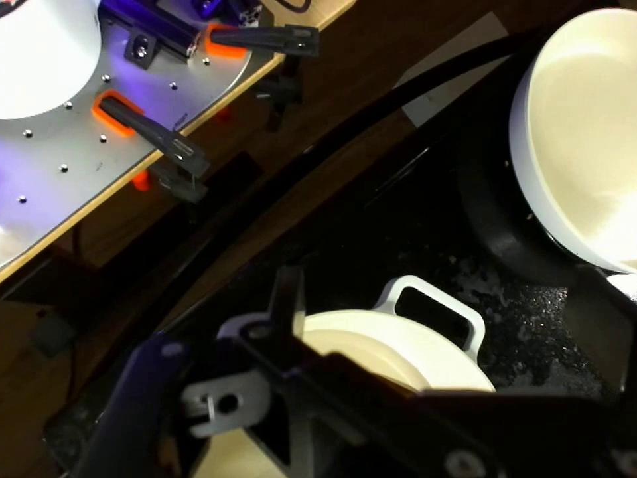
please estimate depth for the surface at (157, 208)
In m, please. A rough figure will do. Format: JSON
=> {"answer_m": 1.33}
Could you estimate how far the surface at (538, 260) is from the camera? In m, please. A rough figure will do. Format: JSON
=> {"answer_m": 0.47}
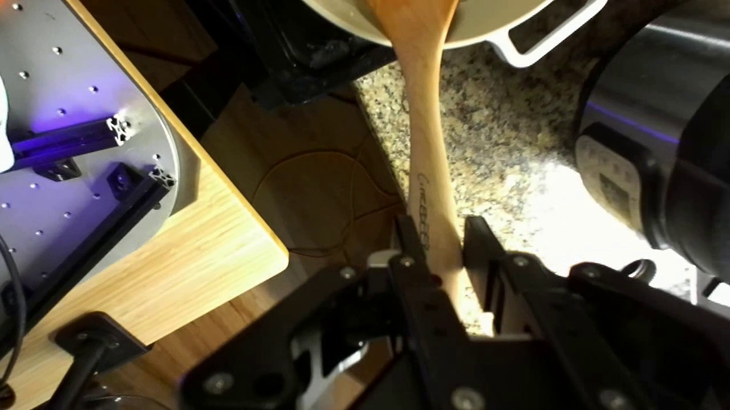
please estimate depth for the surface at (236, 182)
In m, please. A rough figure will do. Format: JSON
=> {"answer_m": 1.44}
Could you estimate how far the surface at (507, 341) is from the camera? In m, please. A rough figure will do. Format: JSON
=> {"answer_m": 0.10}
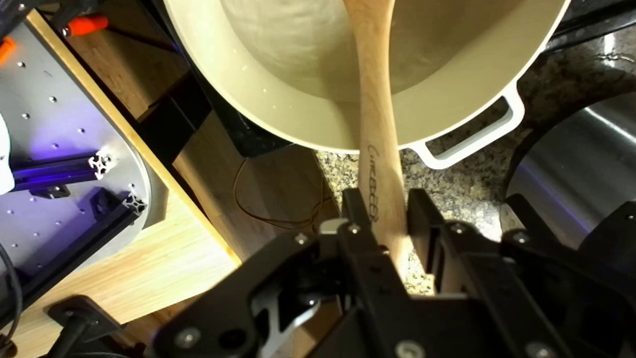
please estimate depth for the surface at (543, 200)
In m, please. A rough figure will do. Format: JSON
=> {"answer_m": 0.40}
Could you estimate how far the surface at (98, 262) is from the camera? In m, please. A rough figure will do. Format: JSON
=> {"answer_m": 0.52}
